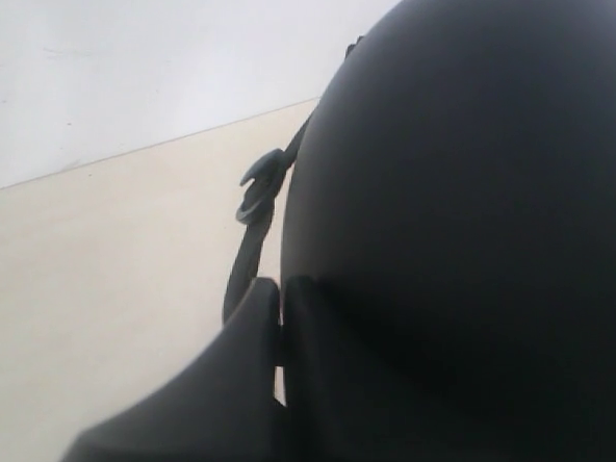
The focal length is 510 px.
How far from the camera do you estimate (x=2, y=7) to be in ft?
1.230

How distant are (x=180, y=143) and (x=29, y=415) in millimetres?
383

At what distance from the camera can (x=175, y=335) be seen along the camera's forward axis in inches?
19.50

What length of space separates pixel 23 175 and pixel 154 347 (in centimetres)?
22.9

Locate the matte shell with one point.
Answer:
(464,214)

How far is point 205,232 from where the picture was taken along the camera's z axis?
1.949 feet

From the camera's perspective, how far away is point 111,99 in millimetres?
535

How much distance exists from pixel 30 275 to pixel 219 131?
0.341m

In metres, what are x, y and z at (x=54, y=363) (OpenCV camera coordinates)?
(-0.211, 0.110, 0.433)

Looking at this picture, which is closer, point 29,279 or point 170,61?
point 29,279

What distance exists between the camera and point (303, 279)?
0.119 m

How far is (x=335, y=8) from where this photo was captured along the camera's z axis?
73.4cm

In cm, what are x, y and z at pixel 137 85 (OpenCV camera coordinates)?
(-18.6, -15.9, 55.0)

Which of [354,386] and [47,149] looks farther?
[47,149]

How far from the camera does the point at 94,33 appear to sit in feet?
1.495

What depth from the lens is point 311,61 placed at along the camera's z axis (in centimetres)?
79.6

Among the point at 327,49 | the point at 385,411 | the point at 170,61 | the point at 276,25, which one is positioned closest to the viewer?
the point at 385,411

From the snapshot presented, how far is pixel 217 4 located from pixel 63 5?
0.181 m
